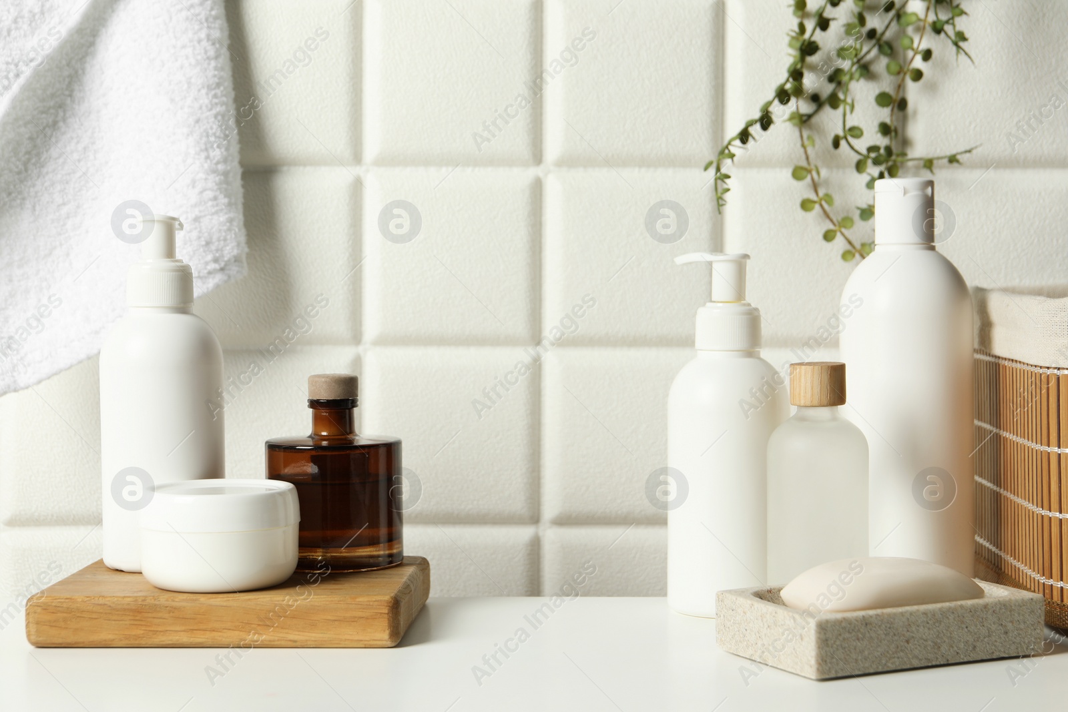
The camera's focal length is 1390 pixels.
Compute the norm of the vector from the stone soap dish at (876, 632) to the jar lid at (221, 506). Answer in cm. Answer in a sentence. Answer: They're about 27.6 cm apart.
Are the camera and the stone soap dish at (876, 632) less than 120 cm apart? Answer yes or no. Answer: Yes
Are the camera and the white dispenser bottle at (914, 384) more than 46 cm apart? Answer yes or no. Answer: Yes
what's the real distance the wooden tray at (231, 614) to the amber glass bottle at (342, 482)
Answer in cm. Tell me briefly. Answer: roughly 8.1 cm
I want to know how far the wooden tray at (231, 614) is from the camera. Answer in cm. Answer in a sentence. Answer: I'd estimate 59.3 cm.
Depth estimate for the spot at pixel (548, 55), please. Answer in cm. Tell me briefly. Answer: 75.5 cm from the camera.
